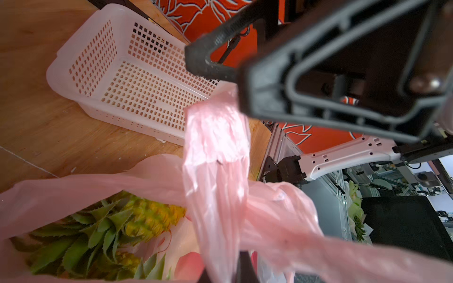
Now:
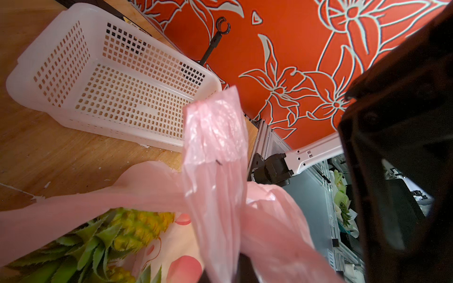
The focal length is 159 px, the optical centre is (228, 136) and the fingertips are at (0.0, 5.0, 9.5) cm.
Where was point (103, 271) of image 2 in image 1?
[112, 253]
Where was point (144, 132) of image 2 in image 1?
[162, 127]
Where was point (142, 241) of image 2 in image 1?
[152, 231]
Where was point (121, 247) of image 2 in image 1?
[131, 233]
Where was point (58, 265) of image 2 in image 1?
[72, 241]
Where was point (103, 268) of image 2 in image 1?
[113, 250]
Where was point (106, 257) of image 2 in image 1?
[117, 240]
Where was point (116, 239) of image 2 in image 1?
[127, 224]
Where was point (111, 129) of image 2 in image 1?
[132, 122]
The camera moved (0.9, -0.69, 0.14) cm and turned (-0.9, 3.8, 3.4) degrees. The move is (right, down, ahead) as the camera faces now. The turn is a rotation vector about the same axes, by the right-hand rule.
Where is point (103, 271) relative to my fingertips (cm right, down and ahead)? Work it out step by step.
Match in image 1: (112, 253)
Lens distortion: small
Without the rotation = (112, 253) rotated by (0.9, -3.8, -3.4) degrees = (104, 262)
Parallax in y = 262 - 271 = -9 px, too small to triangulate
Depth ≈ 19.7 cm
Right of the camera ≈ -15.6 cm
Down from the camera ≈ 15.7 cm
From the fingertips = (right, down, depth) - fingertips = (-15.6, 15.7, 19.7) - (0.0, 5.0, 9.5) = (-15.6, 10.7, 10.2) cm
Between the fingers? no
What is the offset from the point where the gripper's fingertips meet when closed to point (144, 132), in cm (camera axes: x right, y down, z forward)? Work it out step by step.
Match in image 1: (162, 127)
Lens distortion: small
Without the rotation = (162, 127) rotated by (0.9, -3.8, -3.4) degrees = (149, 129)
Parallax in x = 149 - 144 = 5 px, too small to triangulate
Depth ≈ 28.3 cm
Right of the camera ≈ -15.1 cm
Down from the camera ≈ -0.8 cm
From the fingertips = (right, down, depth) - fingertips = (-15.1, -0.8, 28.3) - (0.0, 5.0, 9.5) = (-15.1, -5.8, 18.8) cm
Between the fingers? no
